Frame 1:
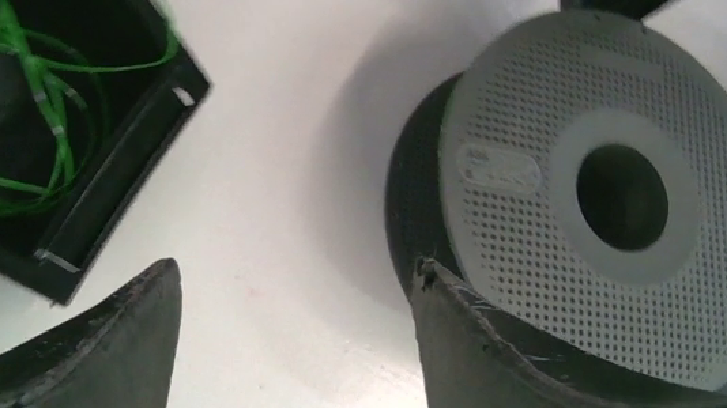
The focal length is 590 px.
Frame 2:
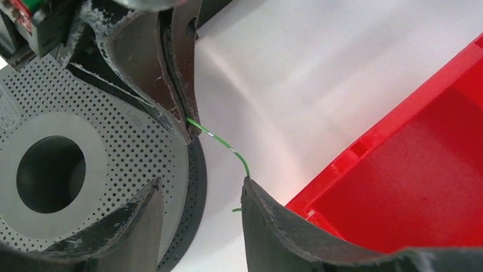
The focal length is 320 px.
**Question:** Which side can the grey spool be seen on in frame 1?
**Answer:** right

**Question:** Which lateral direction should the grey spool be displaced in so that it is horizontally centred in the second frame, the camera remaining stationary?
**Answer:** right

